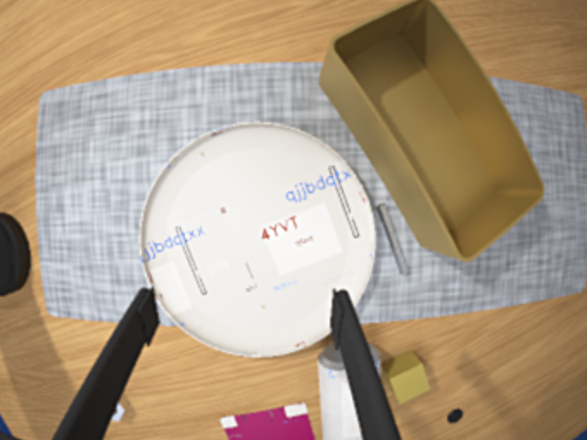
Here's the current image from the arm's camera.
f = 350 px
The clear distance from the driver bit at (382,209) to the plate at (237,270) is 12 millimetres.
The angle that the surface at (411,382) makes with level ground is 0 deg.
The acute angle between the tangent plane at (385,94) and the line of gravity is 90 deg.
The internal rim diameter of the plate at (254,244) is 193 millimetres.
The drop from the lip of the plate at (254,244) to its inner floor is 12 millimetres.
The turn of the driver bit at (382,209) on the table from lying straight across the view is 68 deg.
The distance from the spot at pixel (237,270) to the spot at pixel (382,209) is 131 millimetres.
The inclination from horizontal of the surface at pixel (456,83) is 90 deg.
